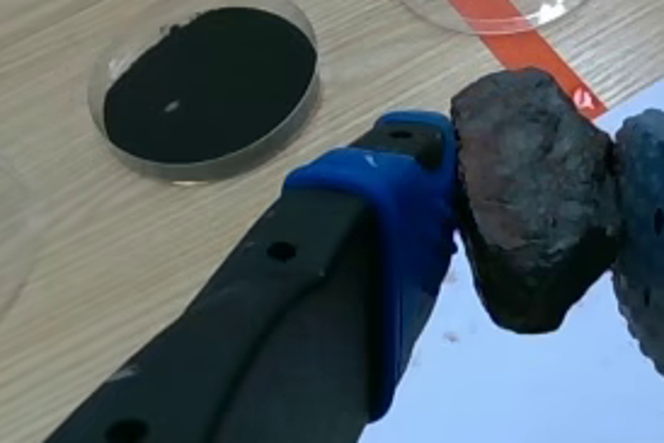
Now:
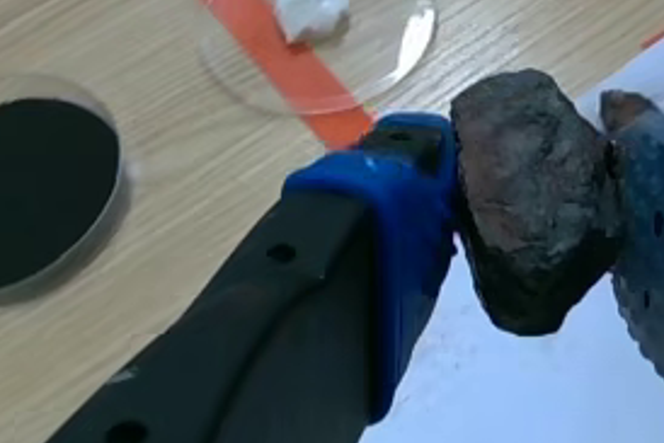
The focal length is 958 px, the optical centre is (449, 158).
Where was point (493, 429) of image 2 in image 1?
hidden
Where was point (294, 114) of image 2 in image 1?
[473, 33]
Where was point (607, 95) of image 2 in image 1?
out of view
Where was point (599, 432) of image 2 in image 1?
out of view
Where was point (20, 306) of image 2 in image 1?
[222, 181]
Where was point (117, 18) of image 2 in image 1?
out of view
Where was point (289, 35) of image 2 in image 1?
out of view
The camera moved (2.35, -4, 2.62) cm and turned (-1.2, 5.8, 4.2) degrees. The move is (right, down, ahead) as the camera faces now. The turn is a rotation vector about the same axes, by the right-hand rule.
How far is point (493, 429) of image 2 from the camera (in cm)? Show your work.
Match in image 1: hidden, so can't triangulate
Depth by eye ≈ 27.9 cm
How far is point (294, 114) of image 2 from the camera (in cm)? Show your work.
Match in image 1: (473, 33)
Lens distortion: small
Corrected for the turn = (473, 33) rotated by (1.2, -5.8, -4.2) degrees = (366, 14)
Disparity in y = 14 − 114 = -100 px
Pixels from centre = 14 − 158 = -144 px
Depth = (focal length × move down − pixels from centre × move ahead) / disparity = (958 × (-4) − (-144) × 2.62) / (-100) = (-3832 − (-377.28)) / (-100) = -3454.72 / (-100) = 34.5 cm
